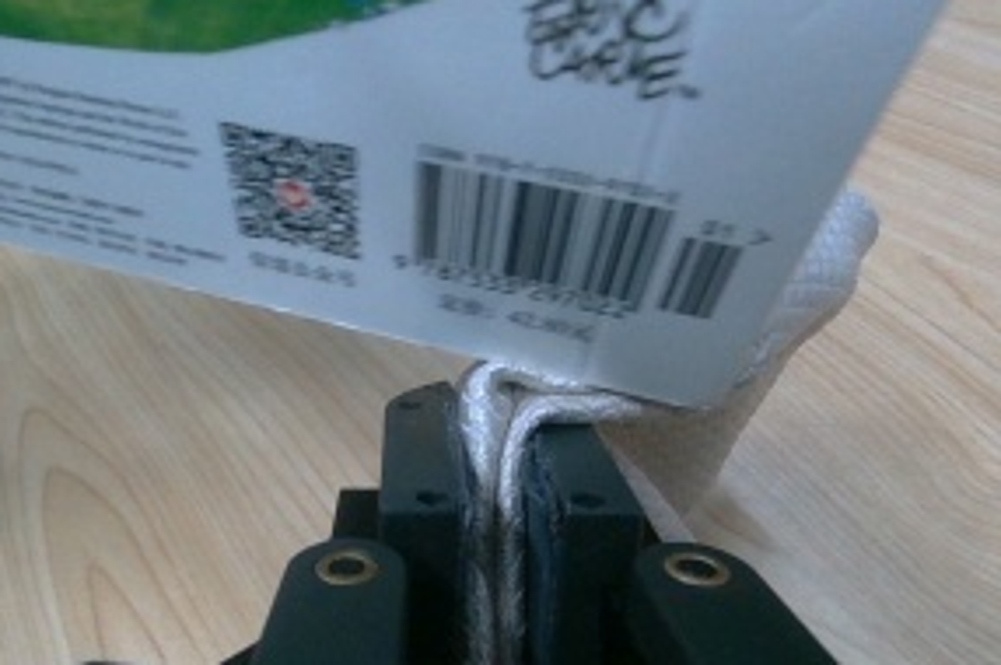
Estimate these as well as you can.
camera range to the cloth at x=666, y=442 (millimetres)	111
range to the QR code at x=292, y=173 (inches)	3.1
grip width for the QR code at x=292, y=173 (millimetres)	14
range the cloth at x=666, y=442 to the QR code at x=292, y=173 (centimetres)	6.6
